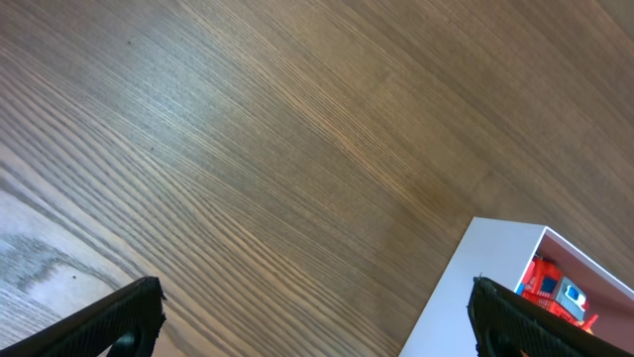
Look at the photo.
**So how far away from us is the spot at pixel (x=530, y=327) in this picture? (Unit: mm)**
Around 68 mm

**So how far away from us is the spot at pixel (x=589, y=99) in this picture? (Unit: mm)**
Around 412 mm

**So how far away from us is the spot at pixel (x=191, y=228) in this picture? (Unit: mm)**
Around 296 mm

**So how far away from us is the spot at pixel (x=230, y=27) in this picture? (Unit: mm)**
Around 311 mm

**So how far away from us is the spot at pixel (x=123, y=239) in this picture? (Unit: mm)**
Around 283 mm

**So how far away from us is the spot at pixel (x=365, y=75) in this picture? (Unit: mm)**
Around 341 mm

